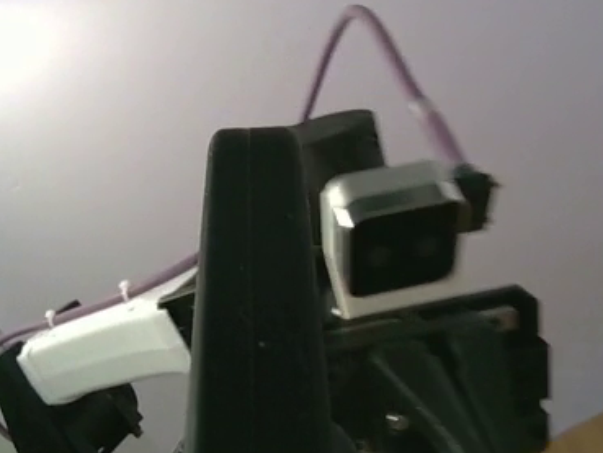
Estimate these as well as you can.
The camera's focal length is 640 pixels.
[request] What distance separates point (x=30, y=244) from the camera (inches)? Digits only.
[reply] 32.3
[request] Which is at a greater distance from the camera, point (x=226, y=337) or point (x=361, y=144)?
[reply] point (x=361, y=144)
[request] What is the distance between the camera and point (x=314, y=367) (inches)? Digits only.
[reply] 2.6
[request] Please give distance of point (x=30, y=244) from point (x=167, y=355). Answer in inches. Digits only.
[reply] 19.6
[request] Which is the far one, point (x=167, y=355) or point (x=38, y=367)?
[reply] point (x=38, y=367)
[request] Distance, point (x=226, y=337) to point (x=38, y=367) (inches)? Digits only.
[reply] 18.0
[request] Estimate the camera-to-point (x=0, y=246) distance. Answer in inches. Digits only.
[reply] 32.4
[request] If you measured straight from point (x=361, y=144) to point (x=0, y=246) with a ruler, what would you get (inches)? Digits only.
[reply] 26.7
